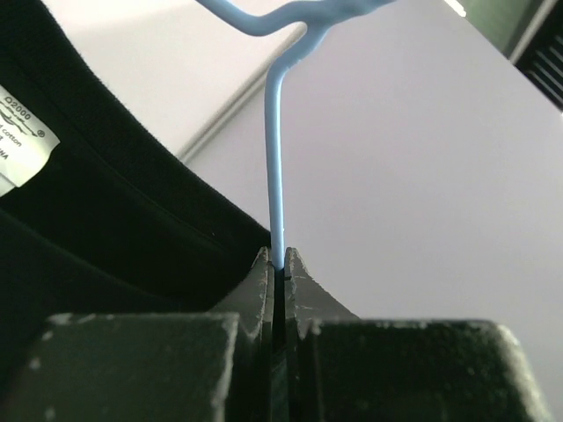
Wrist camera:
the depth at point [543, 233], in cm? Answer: That's 66.1 centimetres.
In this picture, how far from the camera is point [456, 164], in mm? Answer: Point [456, 164] sits about 709 millimetres away.
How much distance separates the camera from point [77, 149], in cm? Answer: About 14.8 centimetres from the camera.
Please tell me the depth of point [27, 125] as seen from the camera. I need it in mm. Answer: Roughly 144 millimetres.
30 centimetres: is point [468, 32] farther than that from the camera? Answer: Yep
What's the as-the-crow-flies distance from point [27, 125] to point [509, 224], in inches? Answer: Close to 30.5 inches.
